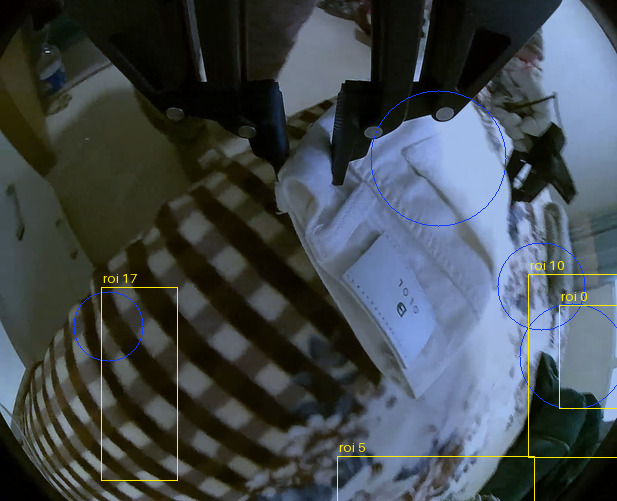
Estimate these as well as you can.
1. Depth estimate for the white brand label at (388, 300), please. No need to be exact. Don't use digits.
Thirteen centimetres.
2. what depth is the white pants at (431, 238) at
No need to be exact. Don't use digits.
Seventeen centimetres.
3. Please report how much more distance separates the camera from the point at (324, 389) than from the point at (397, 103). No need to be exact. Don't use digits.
Five centimetres.
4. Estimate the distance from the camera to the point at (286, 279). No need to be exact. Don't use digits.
Twelve centimetres.
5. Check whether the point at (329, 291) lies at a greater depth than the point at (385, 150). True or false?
False.
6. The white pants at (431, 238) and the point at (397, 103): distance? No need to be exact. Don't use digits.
Fourteen centimetres.
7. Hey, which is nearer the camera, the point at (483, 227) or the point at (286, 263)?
The point at (286, 263).
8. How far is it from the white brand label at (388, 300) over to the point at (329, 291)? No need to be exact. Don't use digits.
Four centimetres.
